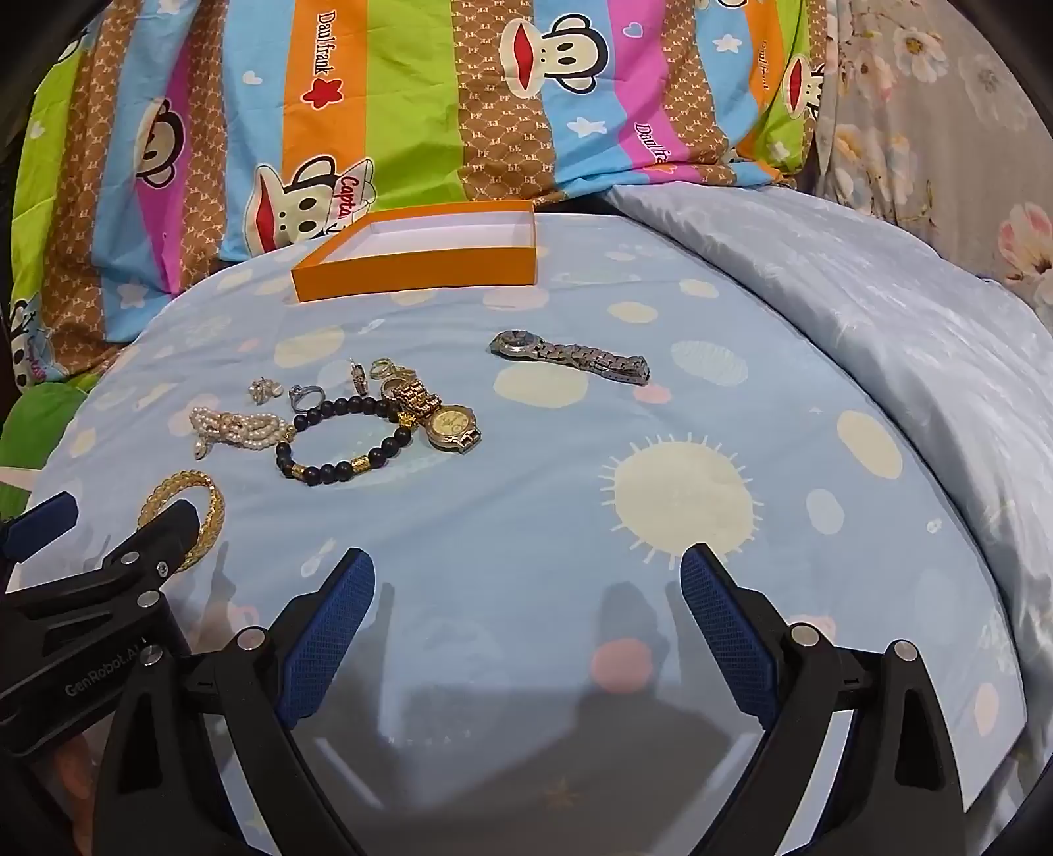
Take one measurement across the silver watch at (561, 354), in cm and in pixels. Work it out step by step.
Real size ≈ 9.1 cm
Edge pixels: (491, 340), (649, 372)
Size in the image = sqrt((649 - 491)^2 + (372 - 340)^2) = 161 px
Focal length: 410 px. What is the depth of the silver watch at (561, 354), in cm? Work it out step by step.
Distance = focal length * real size / size in the image = 410 * 9.1 / 161 = 23.2 cm
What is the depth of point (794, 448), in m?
0.175
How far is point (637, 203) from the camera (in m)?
0.451
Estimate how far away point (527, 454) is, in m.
0.174
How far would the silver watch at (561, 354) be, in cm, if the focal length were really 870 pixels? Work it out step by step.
Distance = focal length * real size / size in the image = 870 * 9.1 / 161 = 49.2 cm
